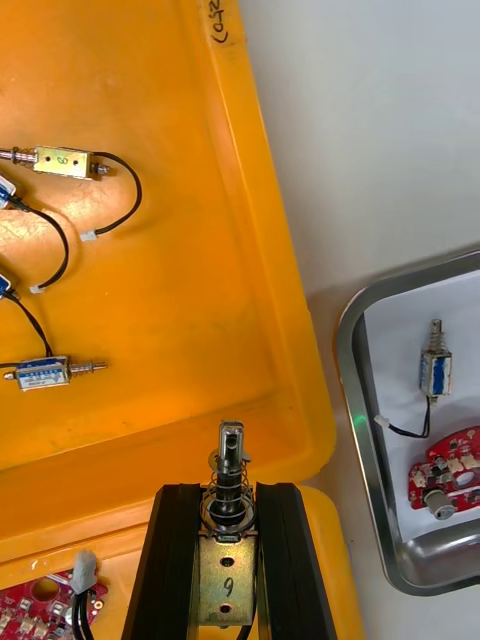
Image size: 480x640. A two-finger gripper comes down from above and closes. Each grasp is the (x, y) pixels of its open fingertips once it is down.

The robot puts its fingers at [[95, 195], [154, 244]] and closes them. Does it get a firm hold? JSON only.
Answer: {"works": true}

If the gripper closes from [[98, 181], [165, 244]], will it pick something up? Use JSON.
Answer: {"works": true}

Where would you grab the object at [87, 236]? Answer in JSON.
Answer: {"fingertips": [[109, 201], [143, 237]]}

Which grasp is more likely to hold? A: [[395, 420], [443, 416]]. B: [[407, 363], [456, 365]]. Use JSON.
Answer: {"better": "B", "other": "slips"}

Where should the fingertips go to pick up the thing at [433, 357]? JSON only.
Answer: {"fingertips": [[402, 378], [453, 378]]}

